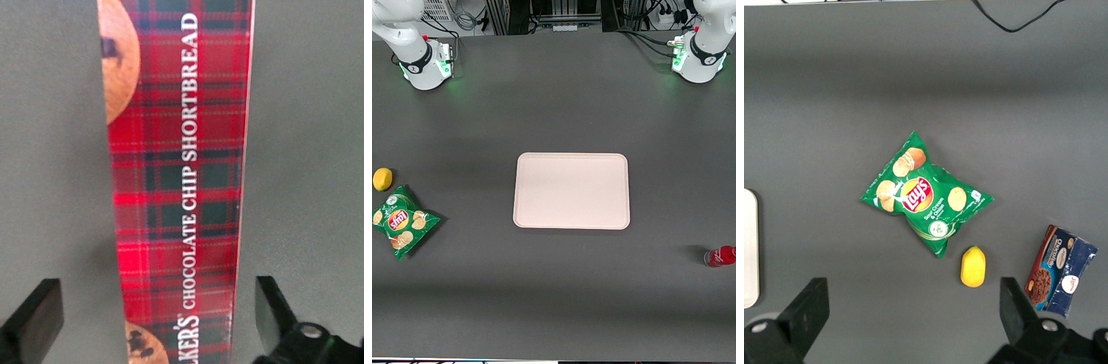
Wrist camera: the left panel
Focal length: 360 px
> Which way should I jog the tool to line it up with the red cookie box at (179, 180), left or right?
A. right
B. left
A.
